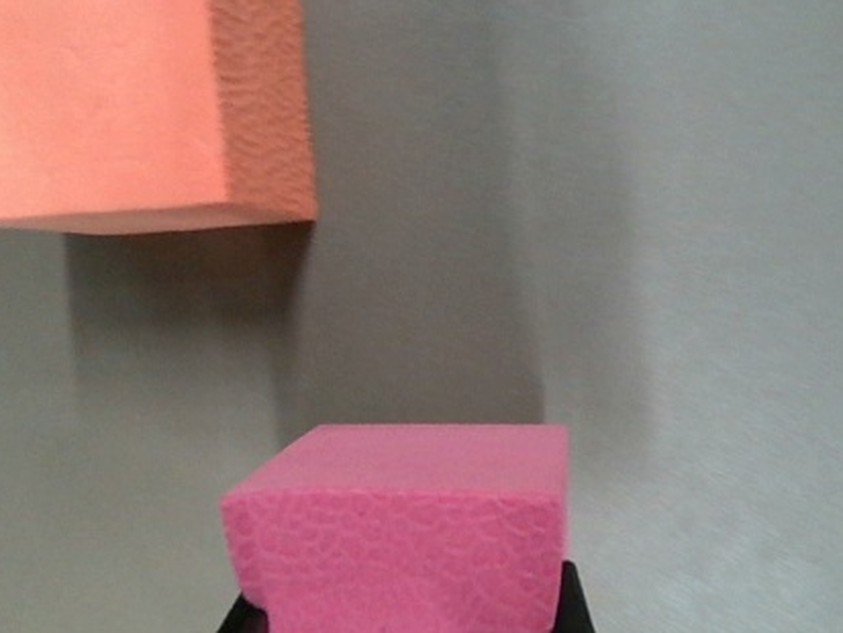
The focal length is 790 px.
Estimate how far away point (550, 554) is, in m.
0.128
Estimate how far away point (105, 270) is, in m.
0.220
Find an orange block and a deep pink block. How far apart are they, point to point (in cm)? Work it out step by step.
Orange block: pixel (121, 64), depth ≈ 15.4 cm
Deep pink block: pixel (397, 548), depth ≈ 13.0 cm
Offset across the image ≈ 10.4 cm
Depth offset = 15.4 - 13.0 = 2.4 cm
Total distance = √(offset across the image² + depth offset²) = √(10.4² + 2.4²) = 10.7 cm
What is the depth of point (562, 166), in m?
0.204
